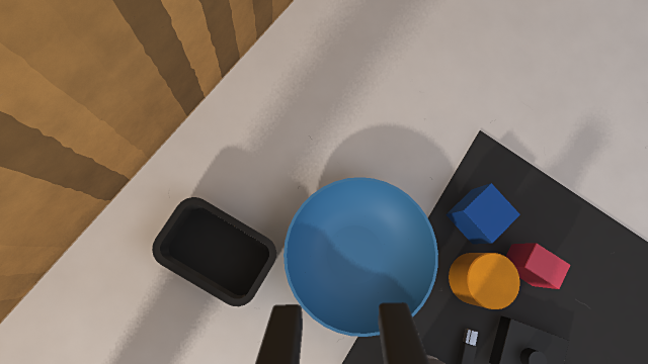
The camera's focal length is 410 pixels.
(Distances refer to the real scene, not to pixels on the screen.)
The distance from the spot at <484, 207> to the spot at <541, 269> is 9 centimeters.
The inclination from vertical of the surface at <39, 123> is 0°.
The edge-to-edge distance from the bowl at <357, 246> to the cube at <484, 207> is 4 centimeters.
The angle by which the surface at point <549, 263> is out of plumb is 90°.
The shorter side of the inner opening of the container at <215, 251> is 6 centimeters.
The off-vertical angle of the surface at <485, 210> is 90°.
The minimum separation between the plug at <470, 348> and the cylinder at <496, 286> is 3 centimeters.
